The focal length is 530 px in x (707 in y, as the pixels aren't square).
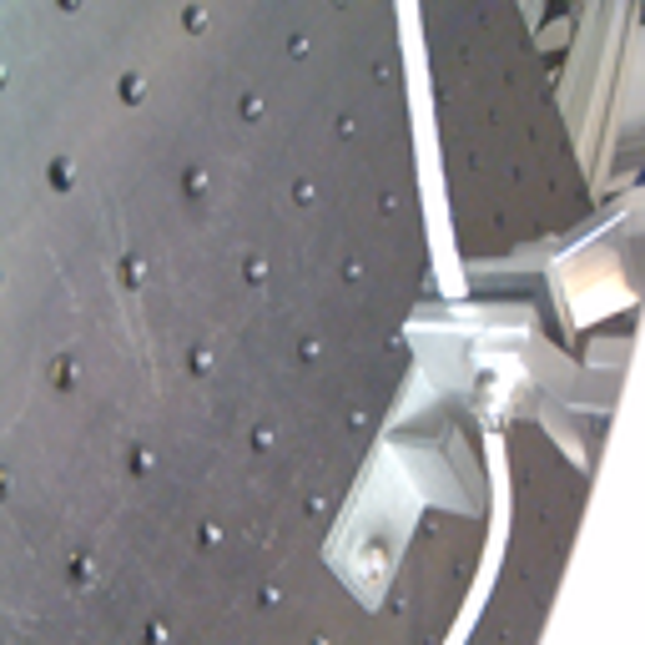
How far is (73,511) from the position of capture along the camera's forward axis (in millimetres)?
112

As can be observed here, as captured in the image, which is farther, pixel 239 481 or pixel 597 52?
pixel 597 52

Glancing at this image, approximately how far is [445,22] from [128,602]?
192 millimetres

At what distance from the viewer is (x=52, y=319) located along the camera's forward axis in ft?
0.362

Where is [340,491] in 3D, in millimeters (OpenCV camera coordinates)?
(7, 39, 160)

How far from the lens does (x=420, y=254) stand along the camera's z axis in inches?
7.25

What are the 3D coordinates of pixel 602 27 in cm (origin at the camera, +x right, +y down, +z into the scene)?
(23.3, -18.1, 37.1)

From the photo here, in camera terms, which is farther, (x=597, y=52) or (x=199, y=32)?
(x=597, y=52)

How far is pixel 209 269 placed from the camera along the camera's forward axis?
0.135m

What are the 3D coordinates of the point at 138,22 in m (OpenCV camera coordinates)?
(-0.046, -0.058, 0.123)

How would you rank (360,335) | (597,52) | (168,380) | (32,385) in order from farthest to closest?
(597,52) > (360,335) > (168,380) > (32,385)

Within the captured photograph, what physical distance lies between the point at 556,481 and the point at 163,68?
228 millimetres

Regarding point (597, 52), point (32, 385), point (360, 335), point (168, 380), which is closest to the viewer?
point (32, 385)

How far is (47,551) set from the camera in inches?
4.23

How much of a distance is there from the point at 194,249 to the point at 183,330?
0.052ft

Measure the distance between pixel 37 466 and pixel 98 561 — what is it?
0.075ft

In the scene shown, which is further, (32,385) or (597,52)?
(597,52)

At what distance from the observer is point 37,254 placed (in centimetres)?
10.8

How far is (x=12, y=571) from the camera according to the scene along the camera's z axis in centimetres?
10.2

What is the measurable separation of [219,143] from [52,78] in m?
0.046

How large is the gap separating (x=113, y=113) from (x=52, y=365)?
0.048m

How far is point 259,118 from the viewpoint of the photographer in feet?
0.477

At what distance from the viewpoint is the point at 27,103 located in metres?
0.107
